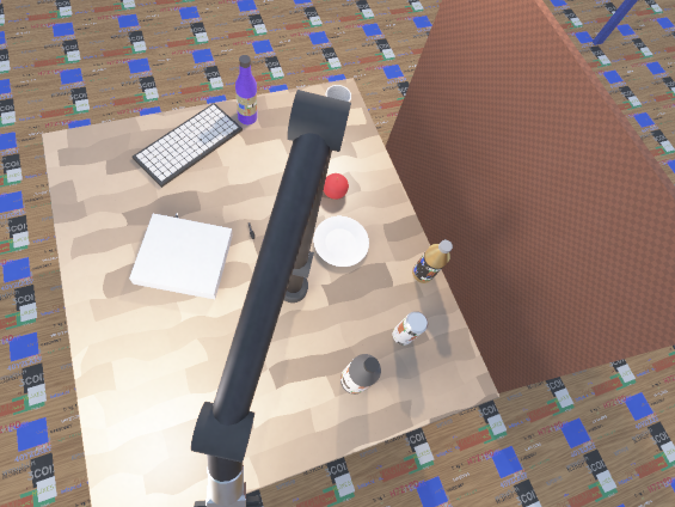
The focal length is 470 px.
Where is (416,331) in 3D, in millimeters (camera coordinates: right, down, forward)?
(182, 181, 1089)

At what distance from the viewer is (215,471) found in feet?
1.968

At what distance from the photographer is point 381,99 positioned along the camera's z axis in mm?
2460

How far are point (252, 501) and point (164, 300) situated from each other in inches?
24.81

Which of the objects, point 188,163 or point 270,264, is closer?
point 270,264

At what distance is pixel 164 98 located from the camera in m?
2.266

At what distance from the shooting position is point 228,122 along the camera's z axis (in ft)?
4.552

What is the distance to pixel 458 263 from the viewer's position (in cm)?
171.5

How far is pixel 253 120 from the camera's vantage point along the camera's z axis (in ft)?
4.621

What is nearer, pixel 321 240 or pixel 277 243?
pixel 277 243

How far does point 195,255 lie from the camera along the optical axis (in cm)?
117.9

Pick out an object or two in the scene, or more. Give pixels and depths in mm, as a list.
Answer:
- plate (341, 240): 1298 mm
- can (410, 328): 1091 mm
- keyboard (186, 144): 1340 mm
- bottle (431, 262): 1171 mm

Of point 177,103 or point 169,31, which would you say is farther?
point 169,31

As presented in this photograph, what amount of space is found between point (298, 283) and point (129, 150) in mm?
654

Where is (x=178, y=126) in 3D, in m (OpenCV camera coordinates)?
(-0.471, -0.377, 1.360)

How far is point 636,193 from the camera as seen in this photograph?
96.3cm

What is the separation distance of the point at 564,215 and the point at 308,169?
856 mm

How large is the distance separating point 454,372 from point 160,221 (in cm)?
85.1
